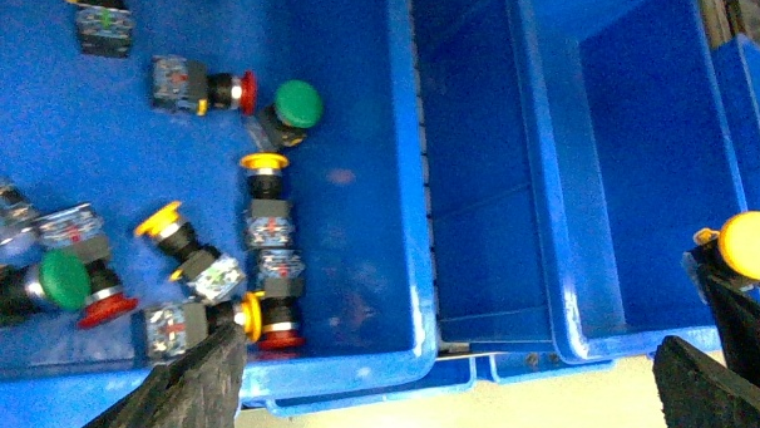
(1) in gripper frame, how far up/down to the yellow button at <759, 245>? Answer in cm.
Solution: Move the gripper 7.1 centimeters down.
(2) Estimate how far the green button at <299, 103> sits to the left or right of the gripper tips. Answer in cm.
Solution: From here, 8.7 centimeters to the left.
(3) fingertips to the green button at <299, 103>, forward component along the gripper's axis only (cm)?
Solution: About 30.7 centimeters.
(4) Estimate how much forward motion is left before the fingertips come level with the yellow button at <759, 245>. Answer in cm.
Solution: 15.2 centimeters ahead.
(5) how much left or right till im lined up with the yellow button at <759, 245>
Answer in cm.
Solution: It's 18.6 centimeters to the right.
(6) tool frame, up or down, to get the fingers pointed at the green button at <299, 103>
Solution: Go down.
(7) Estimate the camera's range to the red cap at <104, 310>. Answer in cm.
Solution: I'd estimate 30.9 centimeters.
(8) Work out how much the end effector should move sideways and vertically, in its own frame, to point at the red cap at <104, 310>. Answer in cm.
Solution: Move 19.3 centimeters to the left and 12.7 centimeters down.
